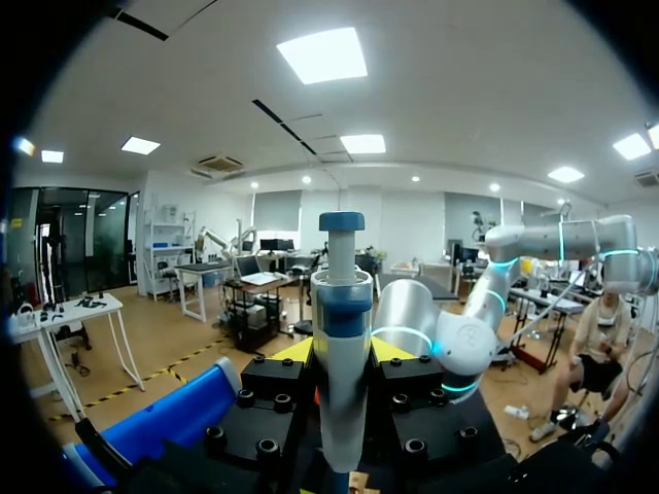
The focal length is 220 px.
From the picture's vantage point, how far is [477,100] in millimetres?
1396

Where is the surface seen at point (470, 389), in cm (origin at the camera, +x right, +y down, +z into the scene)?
(21.8, 22.2, 26.8)

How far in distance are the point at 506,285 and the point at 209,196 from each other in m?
5.79

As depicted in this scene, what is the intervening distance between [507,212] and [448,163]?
2978 millimetres

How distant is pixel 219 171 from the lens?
389.2 cm

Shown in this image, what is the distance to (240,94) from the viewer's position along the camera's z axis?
156.0 cm

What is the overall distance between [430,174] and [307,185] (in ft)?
9.90

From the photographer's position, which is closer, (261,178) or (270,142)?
(270,142)

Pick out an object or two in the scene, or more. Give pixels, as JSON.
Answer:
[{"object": "pipette", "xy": [342, 310]}]

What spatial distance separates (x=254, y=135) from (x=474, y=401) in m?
3.39

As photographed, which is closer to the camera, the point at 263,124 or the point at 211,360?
the point at 211,360

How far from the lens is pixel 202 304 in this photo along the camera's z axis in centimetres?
256.9

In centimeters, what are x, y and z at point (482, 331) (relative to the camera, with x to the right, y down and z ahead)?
(21.2, 11.1, 26.1)

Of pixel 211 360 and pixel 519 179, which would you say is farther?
pixel 519 179

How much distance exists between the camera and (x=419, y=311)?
302 millimetres

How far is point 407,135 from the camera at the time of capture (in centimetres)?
253.4

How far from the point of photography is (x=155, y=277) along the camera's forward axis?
121.26 inches

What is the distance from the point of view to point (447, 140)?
2.46 meters
